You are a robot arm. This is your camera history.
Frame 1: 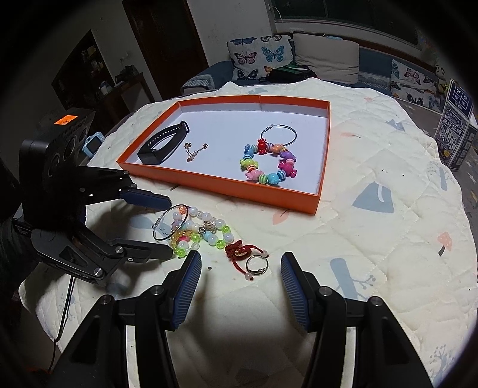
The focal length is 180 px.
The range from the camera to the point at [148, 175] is 236mm.
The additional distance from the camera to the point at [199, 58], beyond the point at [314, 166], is 1425mm.
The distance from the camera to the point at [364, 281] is 109mm.
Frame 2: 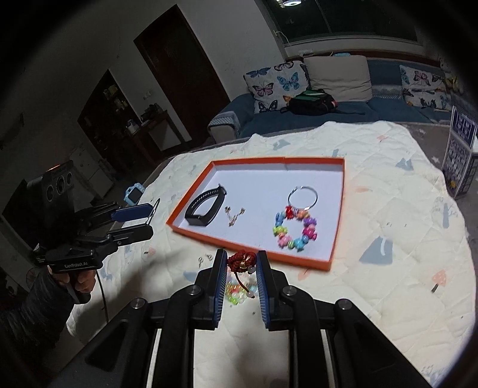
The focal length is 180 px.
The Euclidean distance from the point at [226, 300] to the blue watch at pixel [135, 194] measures 509mm.
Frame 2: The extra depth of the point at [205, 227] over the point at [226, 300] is 112mm.
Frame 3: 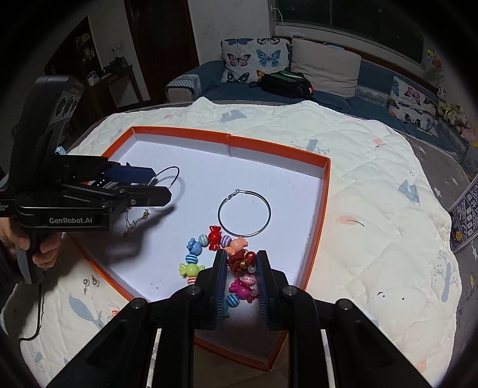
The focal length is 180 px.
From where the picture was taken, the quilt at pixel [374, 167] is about 190mm away.
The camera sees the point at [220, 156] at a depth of 220mm.
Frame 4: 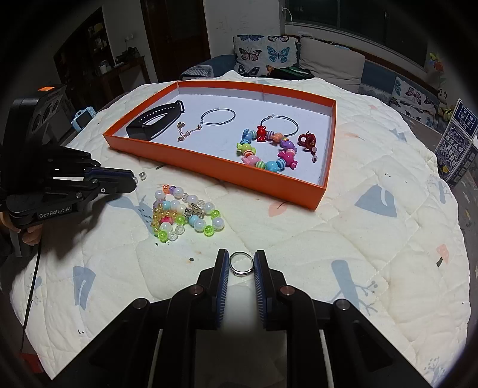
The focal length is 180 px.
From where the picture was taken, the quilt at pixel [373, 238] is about 118mm away.
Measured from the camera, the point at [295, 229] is 135mm away.
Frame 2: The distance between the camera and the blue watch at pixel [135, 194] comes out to 557mm.
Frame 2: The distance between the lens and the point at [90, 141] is 3128mm.
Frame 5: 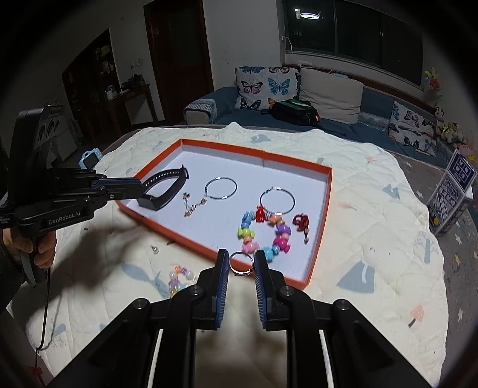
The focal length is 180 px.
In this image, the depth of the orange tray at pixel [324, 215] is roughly 204mm.
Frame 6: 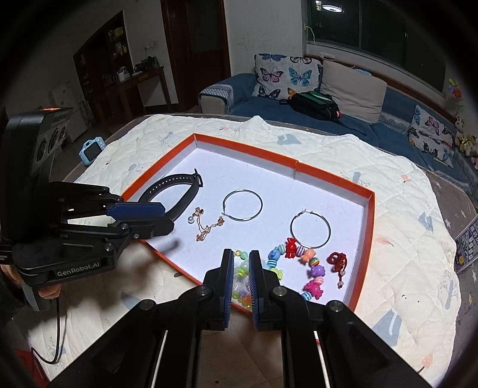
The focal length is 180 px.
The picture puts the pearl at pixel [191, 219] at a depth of 216mm.
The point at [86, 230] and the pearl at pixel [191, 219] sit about 131mm from each other.
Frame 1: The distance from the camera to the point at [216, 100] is 301mm.
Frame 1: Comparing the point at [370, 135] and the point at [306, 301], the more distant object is the point at [370, 135].
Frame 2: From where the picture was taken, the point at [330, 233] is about 226mm away.
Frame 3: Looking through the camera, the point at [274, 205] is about 174mm away.
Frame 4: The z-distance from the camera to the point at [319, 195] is 127mm.
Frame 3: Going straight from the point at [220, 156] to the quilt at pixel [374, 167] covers 202mm.
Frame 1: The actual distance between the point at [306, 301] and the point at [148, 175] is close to 245mm.
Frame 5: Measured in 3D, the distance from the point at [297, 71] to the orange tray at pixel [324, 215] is 1741mm.
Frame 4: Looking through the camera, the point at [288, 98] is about 242mm away.
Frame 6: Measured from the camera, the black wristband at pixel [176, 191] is 252mm away.
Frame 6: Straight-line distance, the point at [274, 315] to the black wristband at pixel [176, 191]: 225mm.
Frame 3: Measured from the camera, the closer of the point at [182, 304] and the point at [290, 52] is the point at [182, 304].
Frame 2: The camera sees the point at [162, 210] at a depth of 440mm.
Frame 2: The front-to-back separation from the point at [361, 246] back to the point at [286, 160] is 142mm.
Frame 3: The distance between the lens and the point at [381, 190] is 168mm.
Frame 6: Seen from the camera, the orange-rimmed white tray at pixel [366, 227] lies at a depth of 180mm.
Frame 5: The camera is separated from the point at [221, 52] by 1474mm.
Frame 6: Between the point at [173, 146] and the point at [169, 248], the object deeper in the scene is the point at [173, 146].
